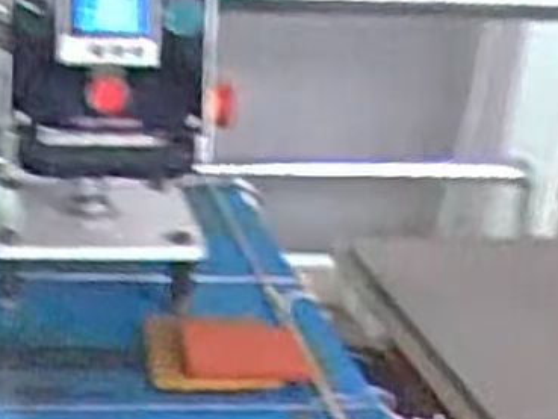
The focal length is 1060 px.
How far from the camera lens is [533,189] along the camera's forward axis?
1.497m

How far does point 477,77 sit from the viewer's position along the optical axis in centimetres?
146.8

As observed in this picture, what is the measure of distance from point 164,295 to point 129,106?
0.254 metres

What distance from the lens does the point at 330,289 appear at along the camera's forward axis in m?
1.698

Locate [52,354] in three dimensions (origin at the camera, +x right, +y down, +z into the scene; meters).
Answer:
(-0.182, 0.117, 0.838)

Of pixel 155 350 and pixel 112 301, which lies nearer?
pixel 155 350

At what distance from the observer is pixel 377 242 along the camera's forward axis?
4.767ft

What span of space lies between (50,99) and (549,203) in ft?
2.912

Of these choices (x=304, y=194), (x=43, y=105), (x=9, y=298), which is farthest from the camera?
(x=304, y=194)

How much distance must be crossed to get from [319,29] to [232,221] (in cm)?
27.0

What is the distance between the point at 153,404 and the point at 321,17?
2.192 feet

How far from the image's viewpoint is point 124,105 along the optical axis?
0.787 metres

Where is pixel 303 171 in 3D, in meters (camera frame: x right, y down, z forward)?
(0.032, -0.052, 1.499)

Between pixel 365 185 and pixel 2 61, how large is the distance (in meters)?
0.898

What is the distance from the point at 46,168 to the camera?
78.8 centimetres

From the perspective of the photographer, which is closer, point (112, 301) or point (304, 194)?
point (112, 301)

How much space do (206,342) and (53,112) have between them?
0.222 m

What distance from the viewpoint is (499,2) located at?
122.7cm

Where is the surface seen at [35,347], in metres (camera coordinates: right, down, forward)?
(-0.198, 0.113, 0.847)

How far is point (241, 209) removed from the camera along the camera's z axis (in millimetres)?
1399

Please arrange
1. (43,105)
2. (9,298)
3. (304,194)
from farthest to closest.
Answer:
(304,194), (9,298), (43,105)

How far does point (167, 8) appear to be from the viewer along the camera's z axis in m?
0.797
